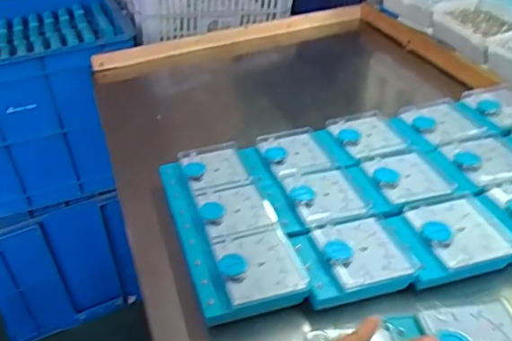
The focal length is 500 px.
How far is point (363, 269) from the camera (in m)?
0.541
